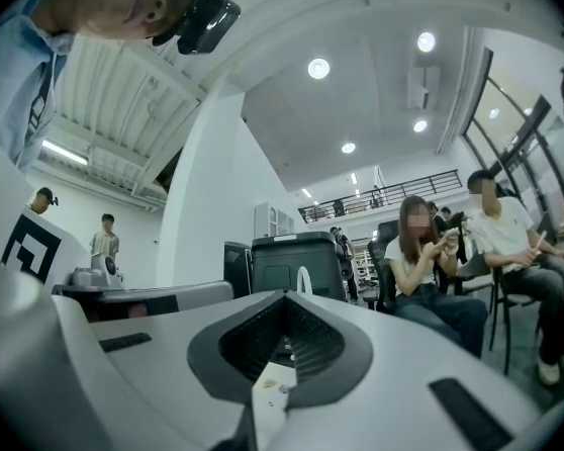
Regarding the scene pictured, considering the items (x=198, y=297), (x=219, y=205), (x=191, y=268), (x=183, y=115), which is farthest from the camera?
(x=183, y=115)

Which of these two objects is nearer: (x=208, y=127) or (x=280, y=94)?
(x=208, y=127)

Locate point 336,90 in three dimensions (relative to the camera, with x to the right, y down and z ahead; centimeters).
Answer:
(124.8, -311.6, 268.8)

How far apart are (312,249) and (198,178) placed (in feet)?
2.17

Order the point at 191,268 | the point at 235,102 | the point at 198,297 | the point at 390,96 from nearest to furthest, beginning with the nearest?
1. the point at 198,297
2. the point at 191,268
3. the point at 235,102
4. the point at 390,96

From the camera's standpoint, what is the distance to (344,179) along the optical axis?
5.05m

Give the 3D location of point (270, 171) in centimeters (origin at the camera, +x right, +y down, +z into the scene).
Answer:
(-24.8, -114.3, 310.2)

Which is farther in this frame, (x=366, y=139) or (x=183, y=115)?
(x=366, y=139)

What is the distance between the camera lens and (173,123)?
4.673 feet

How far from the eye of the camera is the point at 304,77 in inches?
99.52

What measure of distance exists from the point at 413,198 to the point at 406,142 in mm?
4573

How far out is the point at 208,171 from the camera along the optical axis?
68.8 centimetres

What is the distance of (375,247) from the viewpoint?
1.06 meters

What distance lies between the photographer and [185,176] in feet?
1.98

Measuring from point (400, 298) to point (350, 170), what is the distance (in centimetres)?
510.6

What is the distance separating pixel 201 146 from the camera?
0.67 metres

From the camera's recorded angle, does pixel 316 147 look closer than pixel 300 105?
No

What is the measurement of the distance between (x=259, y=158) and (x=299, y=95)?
78.41 inches

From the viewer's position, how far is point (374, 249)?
3.473 ft

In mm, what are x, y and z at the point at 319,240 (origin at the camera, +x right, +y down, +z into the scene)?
(201, 79, 795)

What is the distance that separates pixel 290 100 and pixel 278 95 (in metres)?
0.32

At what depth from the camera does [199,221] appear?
599 millimetres

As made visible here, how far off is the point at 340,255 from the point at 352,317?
842 millimetres
